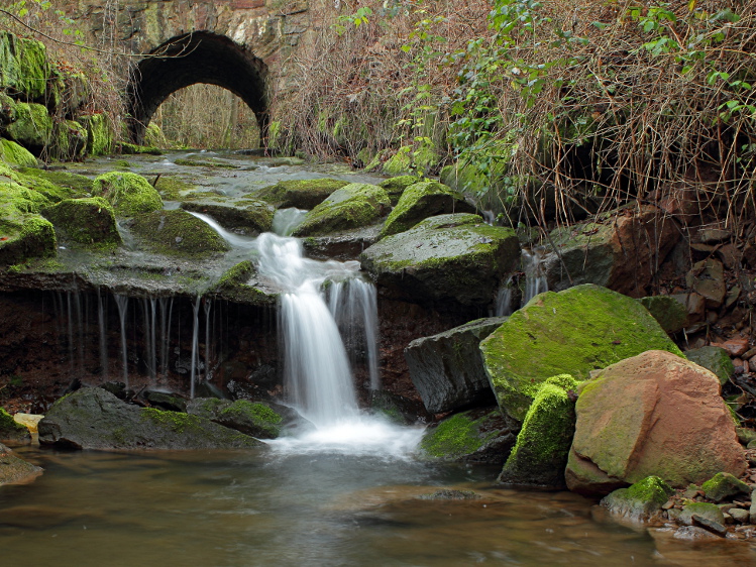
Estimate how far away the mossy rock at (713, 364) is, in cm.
459.4
